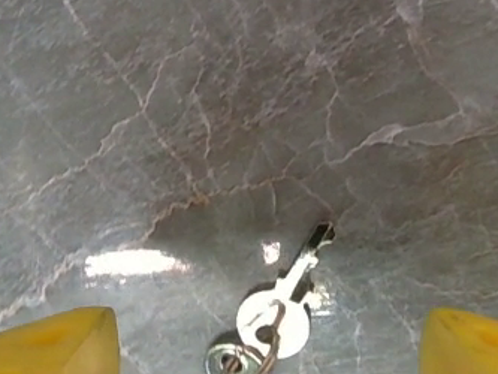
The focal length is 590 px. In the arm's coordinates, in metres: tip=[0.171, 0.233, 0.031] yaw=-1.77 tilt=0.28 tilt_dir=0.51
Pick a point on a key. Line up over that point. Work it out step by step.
Key: at (277, 322)
Spot straight below the gripper: (288, 276)
Error right in the picture ≈ -0.002 m
Error up in the picture ≈ -0.011 m
Picture right, in the arm's axes = (cos(yaw), sin(yaw)) = (cos(-1.77), sin(-1.77)) = (-0.198, -0.980)
Picture up, in the arm's axes = (-sin(yaw), cos(yaw)) = (0.980, -0.198)
Move = error right · picture right + error up · picture up = -0.002 · (-0.198, -0.980) + (-0.011) · (0.980, -0.198) = (-0.010, 0.004) m
New position = tip + move = (0.171, 0.233) + (-0.010, 0.004) = (0.161, 0.237) m
Distance to move = √((-0.010)² + 0.004²) = 0.011 m
Lined up already (within 0.02 m)? 0.011 < 0.02, so yes
